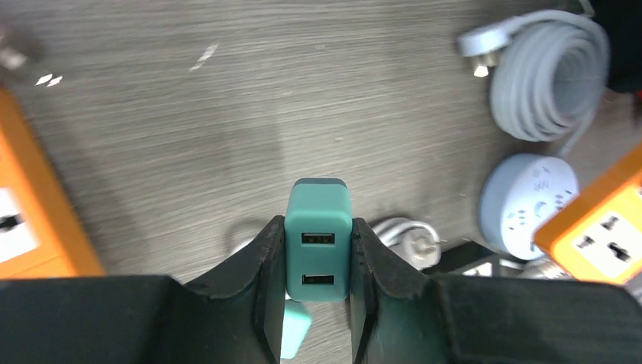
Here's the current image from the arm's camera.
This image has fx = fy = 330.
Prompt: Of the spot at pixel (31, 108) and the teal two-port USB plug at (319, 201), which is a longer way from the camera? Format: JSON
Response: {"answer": "spot at pixel (31, 108)"}

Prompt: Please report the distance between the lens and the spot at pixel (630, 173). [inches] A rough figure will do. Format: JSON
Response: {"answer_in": 8}

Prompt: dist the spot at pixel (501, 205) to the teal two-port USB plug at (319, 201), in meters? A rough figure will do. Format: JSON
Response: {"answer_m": 0.25}

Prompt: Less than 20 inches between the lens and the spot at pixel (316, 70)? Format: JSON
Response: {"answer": true}

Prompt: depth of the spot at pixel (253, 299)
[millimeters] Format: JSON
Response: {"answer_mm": 68}

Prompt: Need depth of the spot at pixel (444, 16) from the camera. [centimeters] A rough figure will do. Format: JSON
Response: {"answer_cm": 27}

